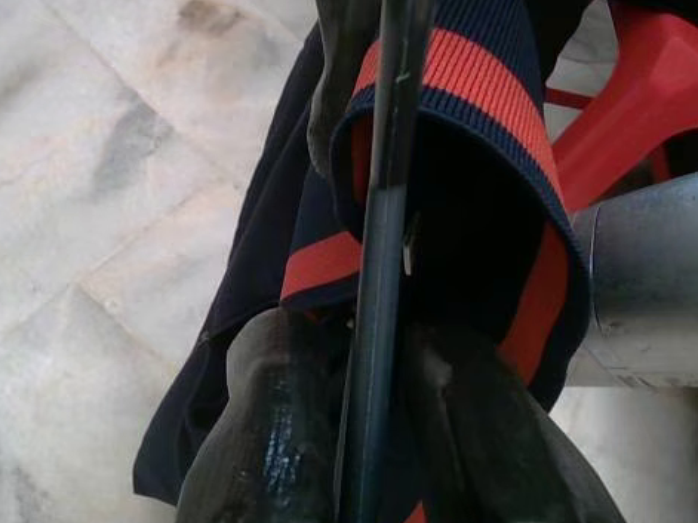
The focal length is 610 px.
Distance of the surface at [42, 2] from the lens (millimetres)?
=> 999 millimetres.
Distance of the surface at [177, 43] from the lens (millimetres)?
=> 1029 millimetres.
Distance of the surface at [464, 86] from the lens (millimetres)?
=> 79 millimetres.
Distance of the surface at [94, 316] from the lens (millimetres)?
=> 777 millimetres.
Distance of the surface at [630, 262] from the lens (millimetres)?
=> 286 millimetres.
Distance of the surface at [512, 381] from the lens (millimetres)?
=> 74 millimetres.
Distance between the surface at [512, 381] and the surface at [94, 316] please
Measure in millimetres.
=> 792 millimetres.
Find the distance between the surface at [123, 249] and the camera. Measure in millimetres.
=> 832 millimetres.
